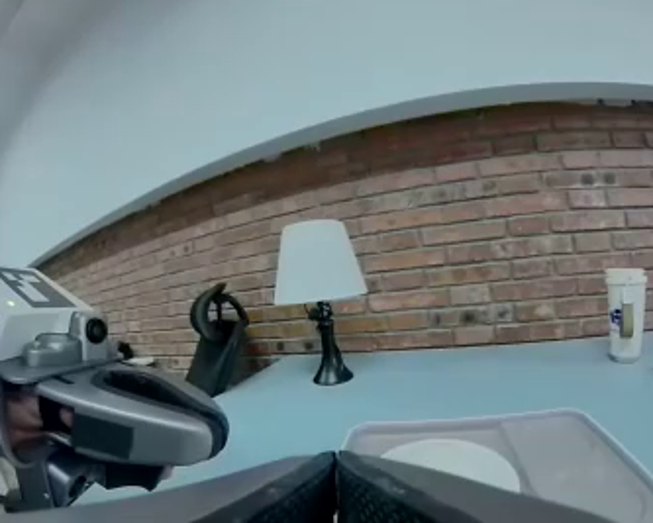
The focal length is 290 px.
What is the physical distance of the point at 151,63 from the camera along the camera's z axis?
1.117 meters

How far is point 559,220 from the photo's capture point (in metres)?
0.707

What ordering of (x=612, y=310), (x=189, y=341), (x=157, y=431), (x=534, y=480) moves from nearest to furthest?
(x=157, y=431) → (x=534, y=480) → (x=612, y=310) → (x=189, y=341)

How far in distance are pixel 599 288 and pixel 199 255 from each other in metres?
1.376

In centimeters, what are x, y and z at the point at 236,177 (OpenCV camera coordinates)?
(-33.5, -31.9, 108.9)

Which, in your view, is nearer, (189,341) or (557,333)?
(557,333)

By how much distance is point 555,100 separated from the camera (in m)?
0.691

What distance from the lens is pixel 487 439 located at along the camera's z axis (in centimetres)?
29.8

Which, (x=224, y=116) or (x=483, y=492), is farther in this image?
(x=224, y=116)

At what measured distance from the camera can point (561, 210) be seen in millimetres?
706

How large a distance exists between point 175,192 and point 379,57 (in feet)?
2.954

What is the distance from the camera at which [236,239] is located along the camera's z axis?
108.3 cm

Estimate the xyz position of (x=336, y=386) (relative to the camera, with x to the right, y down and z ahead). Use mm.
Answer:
(21, 282, 628)

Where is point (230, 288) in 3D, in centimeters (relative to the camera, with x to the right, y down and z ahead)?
(-36.3, 9.8, 109.2)

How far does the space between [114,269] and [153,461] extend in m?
1.616

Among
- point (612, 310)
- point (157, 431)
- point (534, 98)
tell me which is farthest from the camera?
point (534, 98)

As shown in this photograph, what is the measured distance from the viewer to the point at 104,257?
4.646 feet

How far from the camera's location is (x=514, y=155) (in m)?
0.757

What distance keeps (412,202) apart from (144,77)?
4.170 ft

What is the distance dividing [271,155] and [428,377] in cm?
87.0

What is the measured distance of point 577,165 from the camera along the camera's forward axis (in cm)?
69.0

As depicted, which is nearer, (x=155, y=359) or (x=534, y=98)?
(x=534, y=98)

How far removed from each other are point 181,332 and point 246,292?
39.9cm
